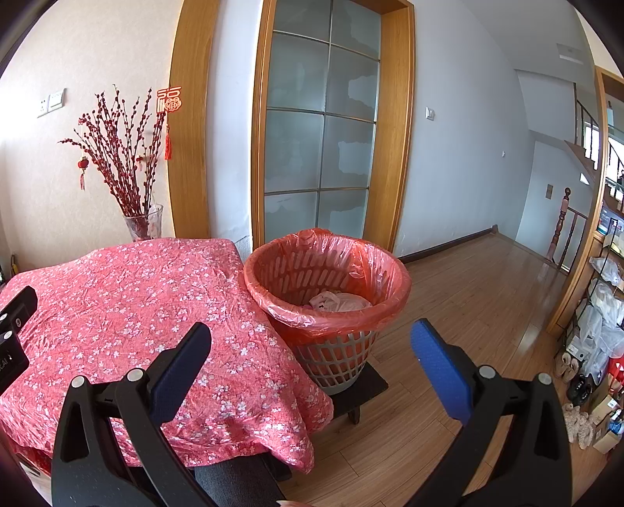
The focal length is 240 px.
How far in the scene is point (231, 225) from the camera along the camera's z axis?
105.9cm

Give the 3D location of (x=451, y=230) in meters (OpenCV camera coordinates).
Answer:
(1.412, -0.236, 2.143)

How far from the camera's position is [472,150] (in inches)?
71.77

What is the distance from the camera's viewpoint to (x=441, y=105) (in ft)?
4.562

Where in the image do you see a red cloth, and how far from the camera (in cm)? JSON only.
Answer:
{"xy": [129, 312], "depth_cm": 27.4}

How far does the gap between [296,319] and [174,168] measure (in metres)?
0.847

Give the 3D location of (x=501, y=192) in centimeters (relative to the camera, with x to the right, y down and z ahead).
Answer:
(276.7, -89.4, 261.1)

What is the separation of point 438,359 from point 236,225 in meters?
1.084

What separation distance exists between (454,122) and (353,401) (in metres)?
2.118

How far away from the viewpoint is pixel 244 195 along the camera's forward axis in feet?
3.382

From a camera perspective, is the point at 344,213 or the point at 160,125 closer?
the point at 160,125

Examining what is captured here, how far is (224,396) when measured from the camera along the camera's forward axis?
0.199 meters

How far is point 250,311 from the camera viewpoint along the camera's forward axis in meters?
0.310

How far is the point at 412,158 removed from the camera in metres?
1.462

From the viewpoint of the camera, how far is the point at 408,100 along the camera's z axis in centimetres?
121.9

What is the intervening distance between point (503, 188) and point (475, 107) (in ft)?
5.478

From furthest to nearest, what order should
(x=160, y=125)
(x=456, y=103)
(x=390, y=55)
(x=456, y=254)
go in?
(x=456, y=254) → (x=456, y=103) → (x=390, y=55) → (x=160, y=125)

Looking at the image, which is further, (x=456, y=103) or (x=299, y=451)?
(x=456, y=103)

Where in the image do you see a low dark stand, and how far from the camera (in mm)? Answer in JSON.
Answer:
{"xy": [367, 386], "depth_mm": 479}

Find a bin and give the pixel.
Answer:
(332, 308)
